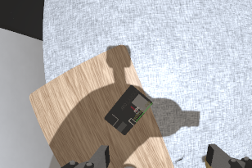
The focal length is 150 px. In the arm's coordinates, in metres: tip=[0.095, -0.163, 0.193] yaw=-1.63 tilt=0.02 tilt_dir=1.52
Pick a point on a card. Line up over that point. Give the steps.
Card: pixel (128, 110)
Spot straight below the gripper: (154, 120)
Gap right in the picture ≈ -0.049 m
Gap up in the picture ≈ 0.021 m
Picture right, in the arm's axes = (cos(yaw), sin(yaw)) = (cos(-1.63), sin(-1.63)) = (-0.059, -0.998)
Picture up, in the arm's axes = (-sin(yaw), cos(yaw)) = (0.998, -0.059)
Move = gap right * picture right + gap up * picture up = -0.049 * (-0.059, -0.998) + 0.021 * (0.998, -0.059) = (0.024, 0.048) m
Goal = tip + move = (0.095, -0.163) + (0.024, 0.048) = (0.119, -0.115) m
Length of the move = sqrt(0.024^2 + 0.048^2) = 0.054 m
Lined up already (within 0.02 m)? 0.054 >= 0.02, so no
